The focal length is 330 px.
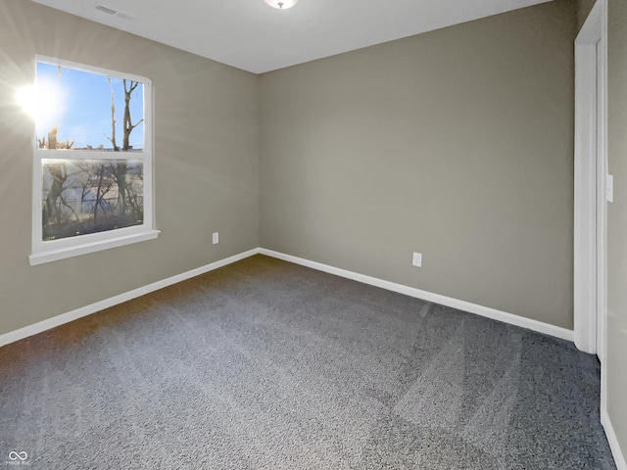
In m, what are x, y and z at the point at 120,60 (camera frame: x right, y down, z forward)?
(-1.66, -1.51, 2.86)

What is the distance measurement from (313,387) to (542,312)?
1.88 meters

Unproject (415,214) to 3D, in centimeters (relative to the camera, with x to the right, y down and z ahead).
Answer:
(96, -19, 312)

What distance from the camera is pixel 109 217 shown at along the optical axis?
3.04 m

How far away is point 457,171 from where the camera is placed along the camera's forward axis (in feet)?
9.30

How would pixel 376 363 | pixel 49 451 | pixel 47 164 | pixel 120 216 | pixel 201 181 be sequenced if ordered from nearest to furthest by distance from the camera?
pixel 49 451
pixel 376 363
pixel 47 164
pixel 120 216
pixel 201 181

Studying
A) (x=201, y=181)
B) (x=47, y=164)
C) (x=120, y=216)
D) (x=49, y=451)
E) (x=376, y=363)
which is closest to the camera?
(x=49, y=451)

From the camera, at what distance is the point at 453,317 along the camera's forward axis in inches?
109

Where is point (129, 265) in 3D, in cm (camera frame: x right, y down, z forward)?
(-173, 29, 312)

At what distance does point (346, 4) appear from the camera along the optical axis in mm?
2373

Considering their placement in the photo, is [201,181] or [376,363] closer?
[376,363]

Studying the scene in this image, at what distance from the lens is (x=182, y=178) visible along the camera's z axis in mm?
3512

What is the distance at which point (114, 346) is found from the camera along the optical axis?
2324 mm

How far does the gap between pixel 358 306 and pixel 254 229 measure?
2051mm

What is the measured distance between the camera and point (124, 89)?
3021 millimetres

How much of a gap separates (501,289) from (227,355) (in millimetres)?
2197

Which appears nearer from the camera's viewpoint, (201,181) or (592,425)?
(592,425)

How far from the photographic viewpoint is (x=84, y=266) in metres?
2.78

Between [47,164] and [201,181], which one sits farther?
[201,181]

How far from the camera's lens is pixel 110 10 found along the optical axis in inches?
97.0

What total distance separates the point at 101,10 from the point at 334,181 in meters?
2.44

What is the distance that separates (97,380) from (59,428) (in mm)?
370

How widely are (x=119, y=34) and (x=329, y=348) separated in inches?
122
